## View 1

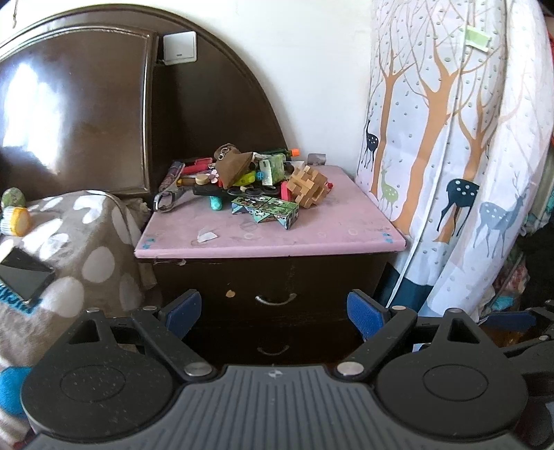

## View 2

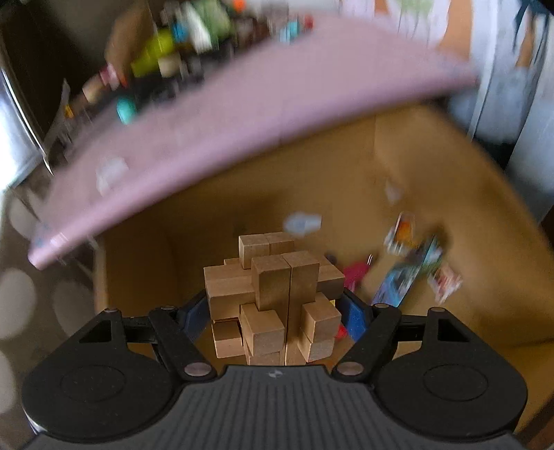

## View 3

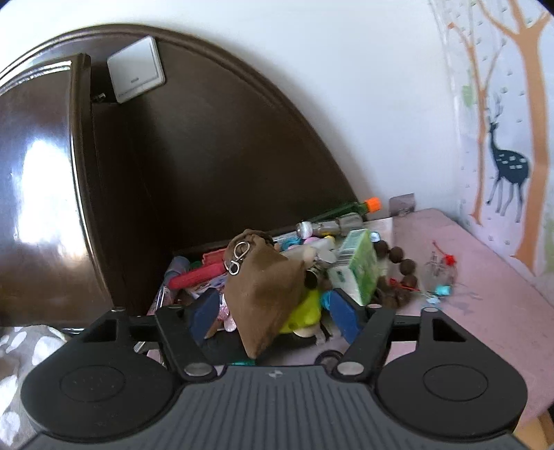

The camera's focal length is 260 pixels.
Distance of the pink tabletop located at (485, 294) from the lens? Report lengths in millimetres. 209 mm
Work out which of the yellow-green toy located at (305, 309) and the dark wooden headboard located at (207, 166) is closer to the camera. The yellow-green toy
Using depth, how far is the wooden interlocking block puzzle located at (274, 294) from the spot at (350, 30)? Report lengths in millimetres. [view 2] 315 mm
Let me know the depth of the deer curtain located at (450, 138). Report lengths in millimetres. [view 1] 327 mm
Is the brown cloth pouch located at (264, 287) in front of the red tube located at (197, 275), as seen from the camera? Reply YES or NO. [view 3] YES
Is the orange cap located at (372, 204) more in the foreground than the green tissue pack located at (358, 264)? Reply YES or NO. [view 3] NO
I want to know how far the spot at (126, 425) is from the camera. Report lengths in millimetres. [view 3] 35 mm
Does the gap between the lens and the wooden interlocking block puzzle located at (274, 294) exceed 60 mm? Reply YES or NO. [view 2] YES
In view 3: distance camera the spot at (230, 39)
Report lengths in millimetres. 303 mm
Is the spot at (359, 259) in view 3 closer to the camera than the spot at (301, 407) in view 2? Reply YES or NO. NO
